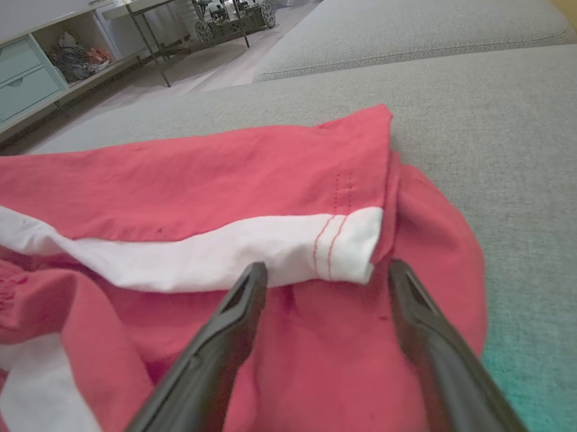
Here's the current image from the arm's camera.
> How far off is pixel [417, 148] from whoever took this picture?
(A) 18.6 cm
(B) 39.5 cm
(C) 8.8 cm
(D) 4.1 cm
A
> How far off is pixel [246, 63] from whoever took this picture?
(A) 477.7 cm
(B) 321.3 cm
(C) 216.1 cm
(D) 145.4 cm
C
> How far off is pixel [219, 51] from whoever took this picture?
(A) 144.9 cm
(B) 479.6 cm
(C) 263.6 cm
C
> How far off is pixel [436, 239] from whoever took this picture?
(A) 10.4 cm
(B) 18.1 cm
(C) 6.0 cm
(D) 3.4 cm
A
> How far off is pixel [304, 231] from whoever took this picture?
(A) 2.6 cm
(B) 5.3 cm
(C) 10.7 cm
C
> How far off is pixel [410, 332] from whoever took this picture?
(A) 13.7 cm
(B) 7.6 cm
B
